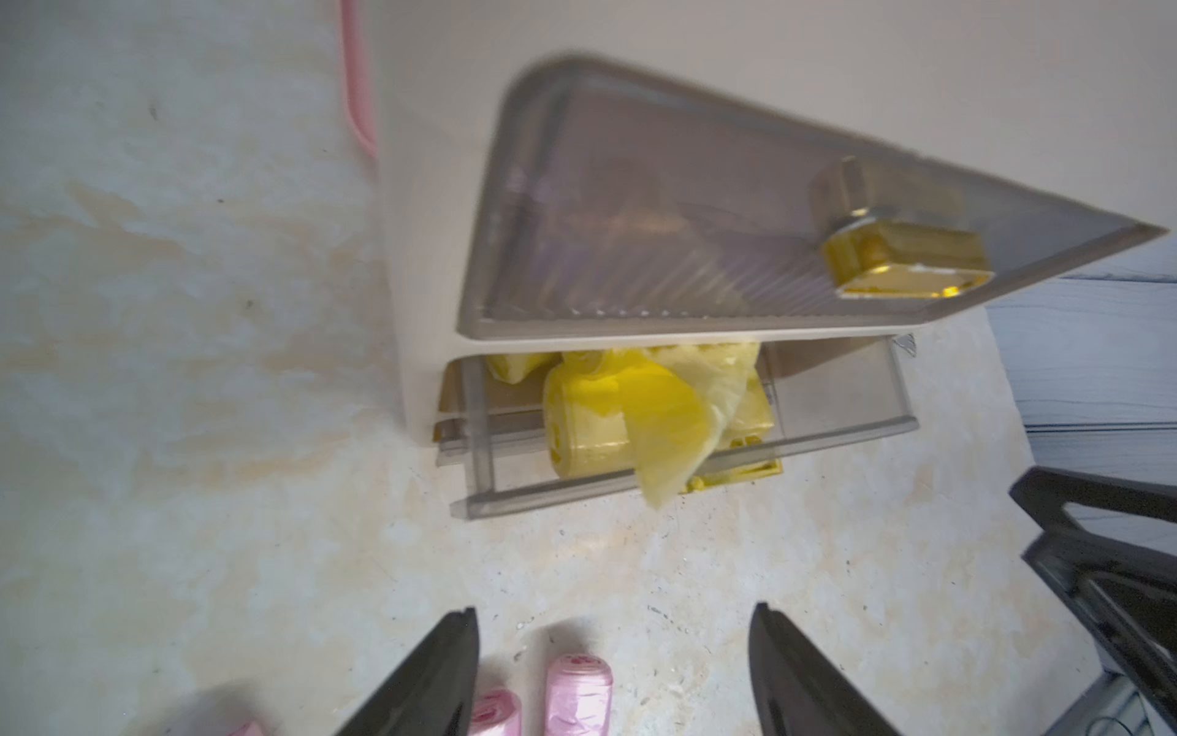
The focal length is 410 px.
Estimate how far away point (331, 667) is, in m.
0.19
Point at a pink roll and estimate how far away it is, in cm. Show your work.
Position in the image: (578, 703)
Edges: (546, 694), (611, 697)
Apparent size = √((611 − 546)² + (697 − 694)²) = 65 px
Physical size ≈ 3.3 cm
Depth = focal length × physical size ÷ apparent size = 410 × 3.3 ÷ 65 = 20.8 cm
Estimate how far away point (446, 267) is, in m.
0.07
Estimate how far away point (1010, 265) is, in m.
0.12
